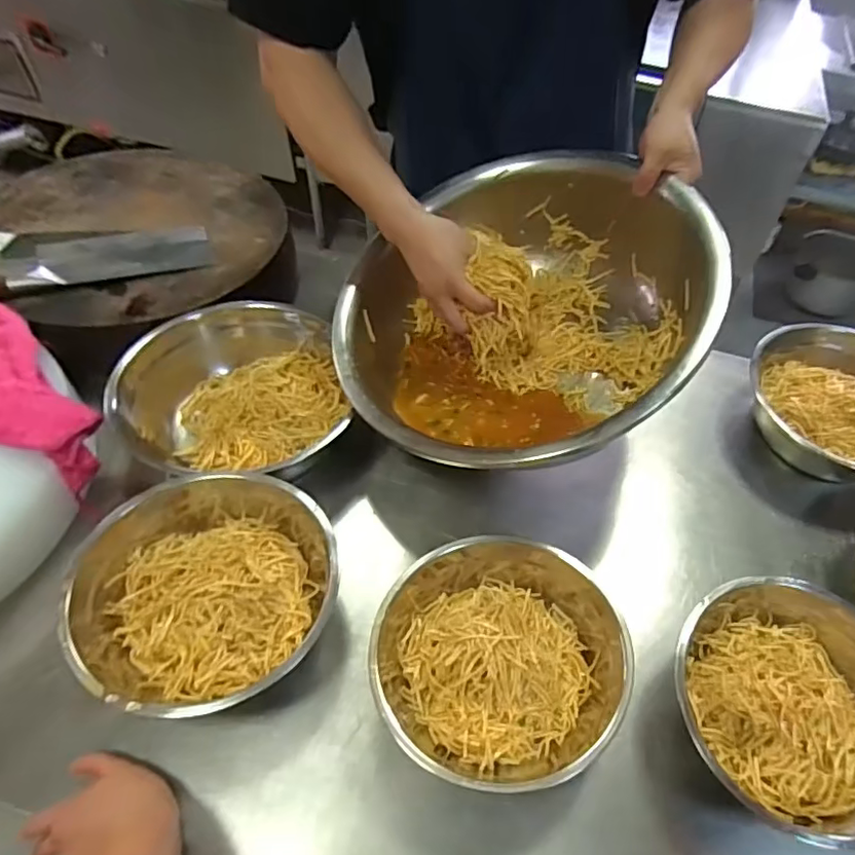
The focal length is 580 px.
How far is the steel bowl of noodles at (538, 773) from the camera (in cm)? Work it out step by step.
Edge pixels: (367, 660), (633, 660)
Real size: about 26.0 cm
Size in pixels = 633 - 367 = 266 px
Distance = focal length * real size / size in pixels = 580 * 26.0 / 266 = 56.7 cm
